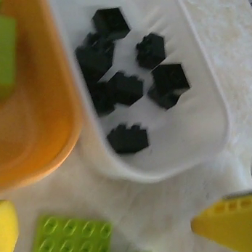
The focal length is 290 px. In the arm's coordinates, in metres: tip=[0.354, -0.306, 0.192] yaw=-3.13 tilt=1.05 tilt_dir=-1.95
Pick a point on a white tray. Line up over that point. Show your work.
White tray: at (205, 147)
Spot straight below the gripper: (27, 238)
Gap right in the image ≈ 0.152 m
Gap up in the image ≈ 0.094 m
Image right, in the arm's axes = (cos(yaw), sin(yaw)) = (cos(-3.13), sin(-3.13)) = (-1.000, -0.012)
Image up, in the arm's axes = (-sin(yaw), cos(yaw)) = (0.012, -1.000)
Move = gap right × image right + gap up × image up = 0.152 × (-1.000, -0.012) + 0.094 × (0.012, -1.000) = (-0.151, -0.096) m
Target = tip + move = (0.354, -0.306) + (-0.151, -0.096) = (0.203, -0.402) m
Distance to move = √((-0.151)² + (-0.096)²) = 0.179 m
Lined up to begin with (within 0.02 m)? 0.179 ≥ 0.02, so no
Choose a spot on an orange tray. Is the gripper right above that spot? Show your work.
Orange tray: at (32, 147)
Spot straight below the gripper: (27, 238)
Gap right in the image ≈ -0.012 m
Gap up in the image ≈ 0.073 m
Image right, in the arm's axes = (cos(yaw), sin(yaw)) = (cos(-3.13), sin(-3.13)) = (-1.000, -0.012)
Image up, in the arm's axes = (-sin(yaw), cos(yaw)) = (0.012, -1.000)
Move = gap right × image right + gap up × image up = -0.012 × (-1.000, -0.012) + 0.073 × (0.012, -1.000) = (0.013, -0.073) m
Target = tip + move = (0.354, -0.306) + (0.013, -0.073) = (0.367, -0.379) m
Distance to move = √(0.013² + (-0.073)²) = 0.074 m
Lined up (within 0.02 m)? 0.074 ≥ 0.02, so no
